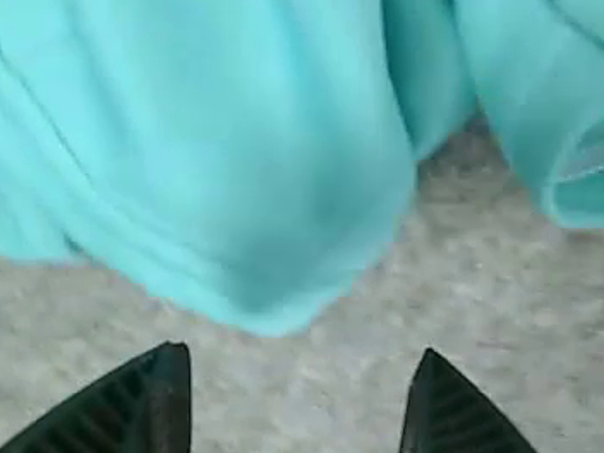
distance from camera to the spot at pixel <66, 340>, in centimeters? ~18.7 centimeters
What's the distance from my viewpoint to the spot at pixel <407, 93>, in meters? ~0.150 meters
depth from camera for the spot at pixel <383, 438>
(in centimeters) ~20.7 centimeters
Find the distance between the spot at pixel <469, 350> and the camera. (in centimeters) ~19.2 centimeters
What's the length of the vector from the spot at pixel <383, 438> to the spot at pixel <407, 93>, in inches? ~3.9 inches
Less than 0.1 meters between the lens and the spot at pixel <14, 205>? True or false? false
